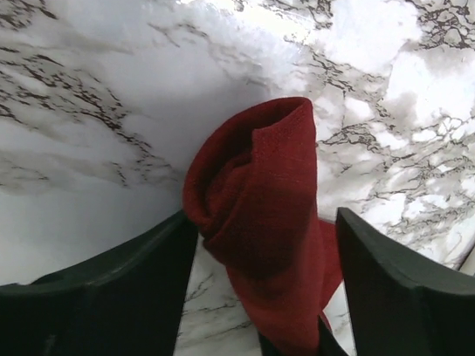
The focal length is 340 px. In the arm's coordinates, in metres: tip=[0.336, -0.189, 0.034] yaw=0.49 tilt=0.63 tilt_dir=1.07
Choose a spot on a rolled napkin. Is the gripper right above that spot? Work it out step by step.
Rolled napkin: pixel (261, 186)
Where the gripper would land: (266, 215)
Offset right in the image ≈ -0.013 m
Offset up in the image ≈ 0.032 m
Image right, in the arm's axes = (cos(yaw), sin(yaw)) = (cos(0.49), sin(0.49)) = (0.882, 0.471)
Image up, in the arm's axes = (-sin(yaw), cos(yaw)) = (-0.471, 0.882)
Move = offset right * image right + offset up * image up = -0.013 * (0.882, 0.471) + 0.032 * (-0.471, 0.882) = (-0.027, 0.022) m
New position = tip + move = (0.336, -0.189) + (-0.027, 0.022) = (0.309, -0.167) m
Distance to move = sqrt((-0.027)^2 + 0.022^2) = 0.035 m
Lined up (within 0.02 m)? 0.035 >= 0.02, so no
